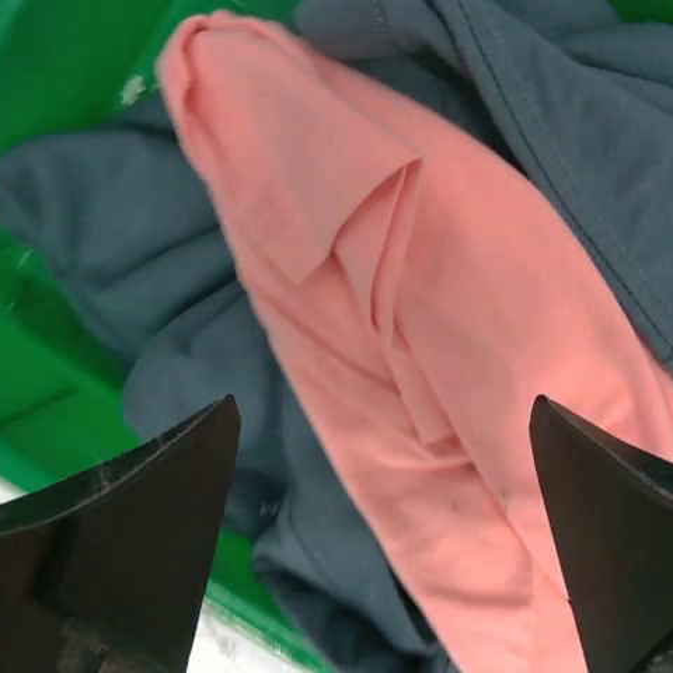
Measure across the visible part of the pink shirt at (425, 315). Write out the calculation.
Actual size ~ 9.7 cm
Opposite edges: (303, 407), (559, 215)
Apparent size = sqrt((559 - 303)**2 + (407 - 215)**2) = 320 px
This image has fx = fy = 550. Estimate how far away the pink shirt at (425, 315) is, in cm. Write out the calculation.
Depth = focal length * actual size / apparent size = 550 * 9.7 / 320 = 16.7 cm
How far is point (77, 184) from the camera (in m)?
0.186
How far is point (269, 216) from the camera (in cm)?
16.1
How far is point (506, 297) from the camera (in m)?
0.162
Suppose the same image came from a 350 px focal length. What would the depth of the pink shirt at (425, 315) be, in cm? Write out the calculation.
Depth = focal length * actual size / apparent size = 350 * 9.7 / 320 = 10.6 cm
